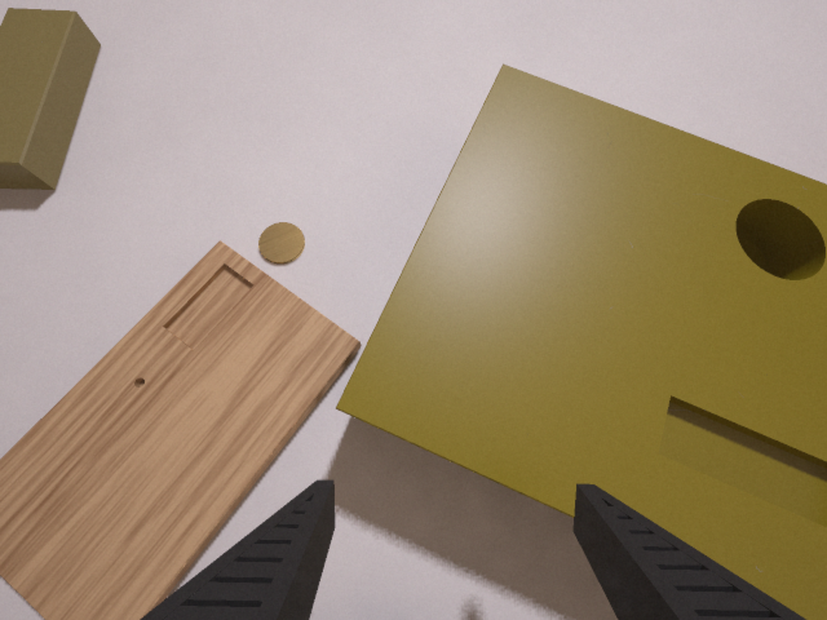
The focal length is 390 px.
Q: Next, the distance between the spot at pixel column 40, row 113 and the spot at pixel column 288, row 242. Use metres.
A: 0.136
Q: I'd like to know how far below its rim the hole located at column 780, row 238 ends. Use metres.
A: 0.024
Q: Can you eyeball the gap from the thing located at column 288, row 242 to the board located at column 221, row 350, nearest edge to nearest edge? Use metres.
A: 0.007
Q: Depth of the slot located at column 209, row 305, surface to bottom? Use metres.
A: 0.003
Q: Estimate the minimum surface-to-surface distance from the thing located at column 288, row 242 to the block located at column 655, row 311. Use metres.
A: 0.058
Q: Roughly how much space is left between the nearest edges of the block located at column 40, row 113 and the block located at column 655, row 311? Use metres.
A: 0.188
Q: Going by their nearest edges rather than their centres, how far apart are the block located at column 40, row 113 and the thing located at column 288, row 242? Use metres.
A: 0.109
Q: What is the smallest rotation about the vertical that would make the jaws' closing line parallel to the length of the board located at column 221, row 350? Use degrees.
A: 55
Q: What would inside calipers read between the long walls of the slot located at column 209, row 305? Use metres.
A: 0.018
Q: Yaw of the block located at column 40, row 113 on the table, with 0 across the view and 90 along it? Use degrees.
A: 89
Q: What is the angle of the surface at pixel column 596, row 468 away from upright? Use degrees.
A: 90
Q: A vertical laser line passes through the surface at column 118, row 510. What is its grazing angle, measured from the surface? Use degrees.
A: 90
